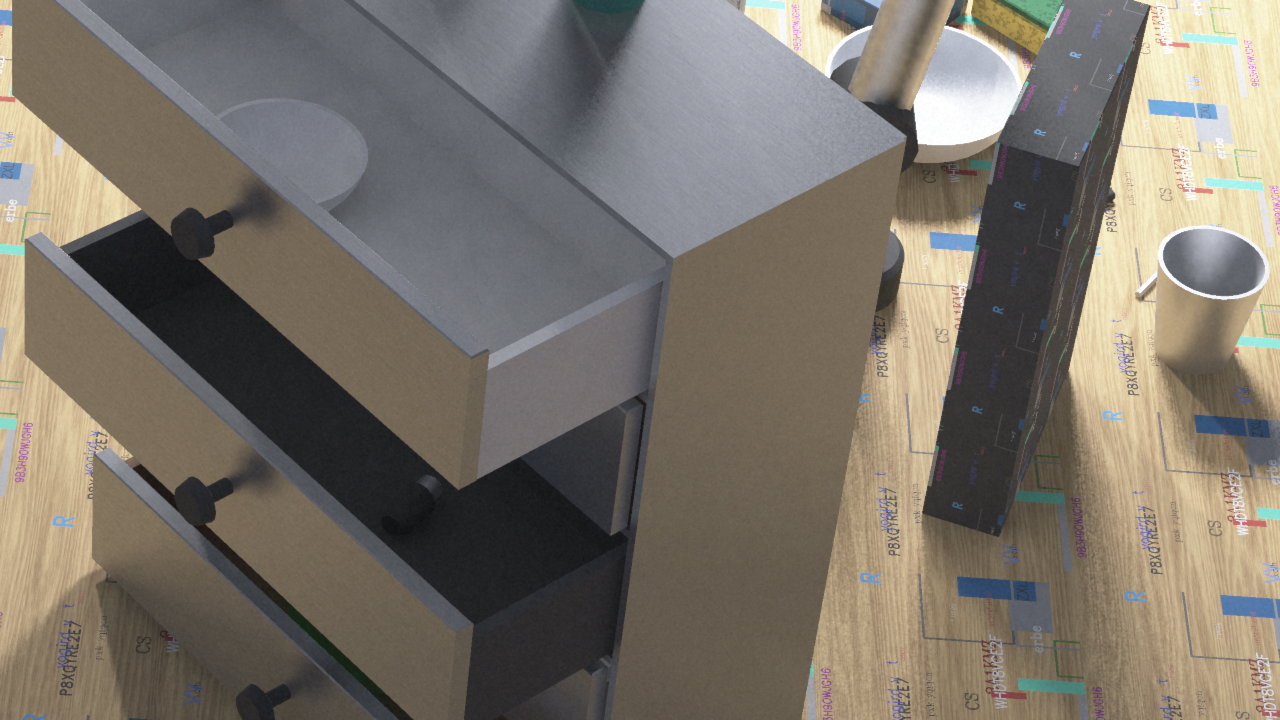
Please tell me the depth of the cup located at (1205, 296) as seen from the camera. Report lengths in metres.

2.76 m

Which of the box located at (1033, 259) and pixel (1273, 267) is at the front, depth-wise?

The box located at (1033, 259)

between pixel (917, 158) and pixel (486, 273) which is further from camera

Pixel (917, 158)

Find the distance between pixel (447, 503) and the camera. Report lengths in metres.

2.36 m

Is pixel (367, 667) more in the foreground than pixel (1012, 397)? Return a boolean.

True

